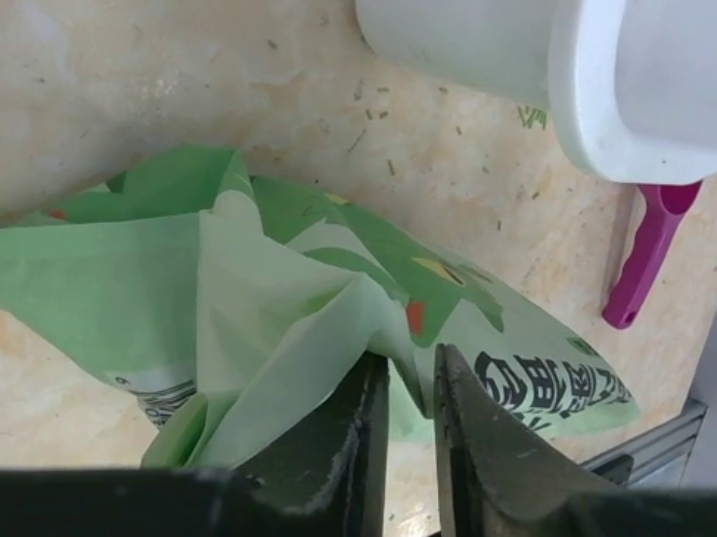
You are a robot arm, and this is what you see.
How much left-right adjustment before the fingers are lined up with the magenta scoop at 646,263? right by 19.0 centimetres
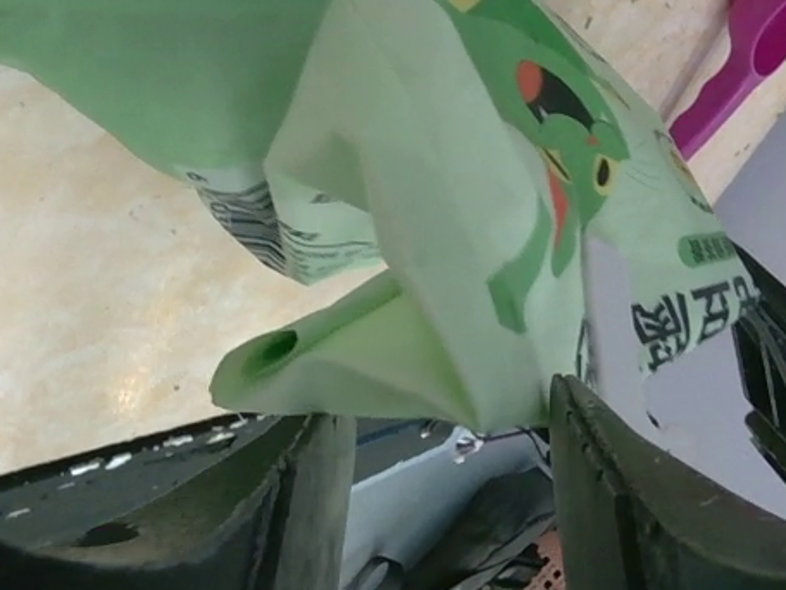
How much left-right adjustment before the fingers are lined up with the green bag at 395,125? left by 1.0 centimetres
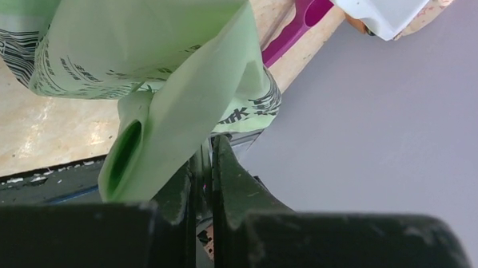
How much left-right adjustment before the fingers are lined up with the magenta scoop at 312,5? right by 14.7 centimetres
